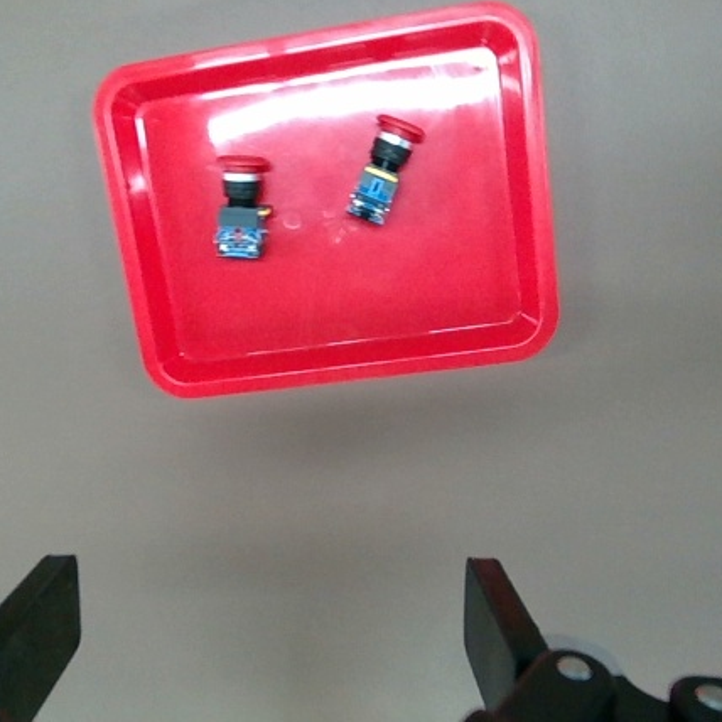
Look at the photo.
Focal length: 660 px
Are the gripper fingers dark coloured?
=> Yes, the gripper fingers are black.
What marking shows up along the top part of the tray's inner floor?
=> There's a bright white streak of glare across it.
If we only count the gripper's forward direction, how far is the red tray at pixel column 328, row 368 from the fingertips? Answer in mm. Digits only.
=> 358
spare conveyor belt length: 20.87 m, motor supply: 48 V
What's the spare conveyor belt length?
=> 20.87 m
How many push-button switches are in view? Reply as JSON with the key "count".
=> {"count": 2}
